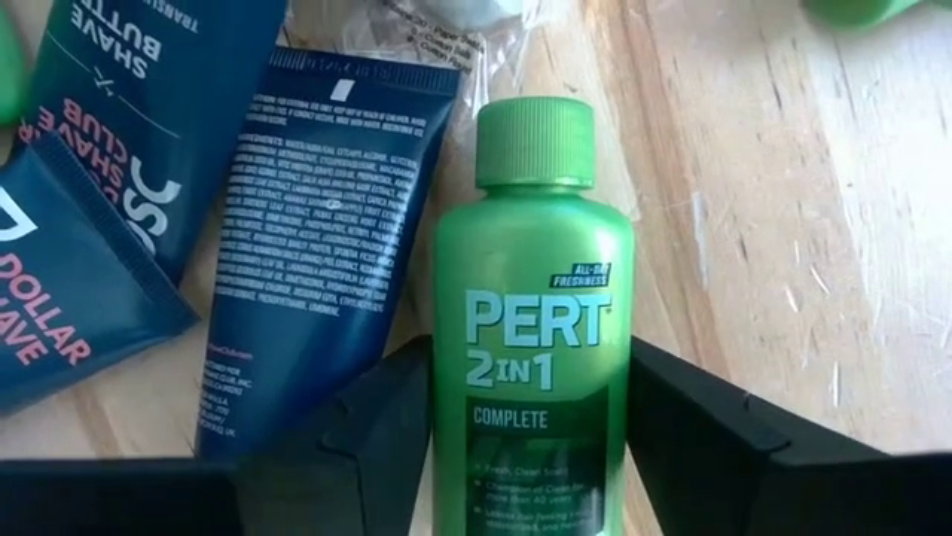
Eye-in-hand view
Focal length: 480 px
**does the green PERT bottle fall within 50 millimeters of gripper tips
Return a boolean.**
True

**What's the sideways correction so the jaws line up with the navy tube, in millimetres? A rough figure will do.**
39 millimeters to the left.

**For alignment with the navy tube, how much vertical motion in the tool frame does the gripper need, in millimetres? A rough figure will do.**
33 millimeters up.

